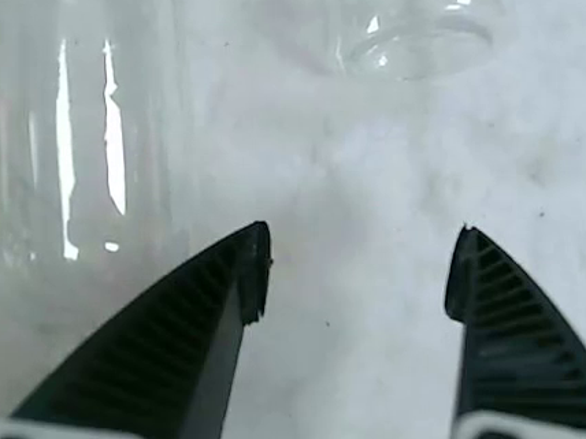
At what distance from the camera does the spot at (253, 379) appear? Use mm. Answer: 151
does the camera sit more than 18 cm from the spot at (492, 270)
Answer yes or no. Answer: no
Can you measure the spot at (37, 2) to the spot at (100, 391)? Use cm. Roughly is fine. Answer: 11
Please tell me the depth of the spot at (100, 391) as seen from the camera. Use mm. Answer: 89
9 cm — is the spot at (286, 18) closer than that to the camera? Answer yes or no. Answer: no
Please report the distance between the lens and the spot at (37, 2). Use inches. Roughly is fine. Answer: 6
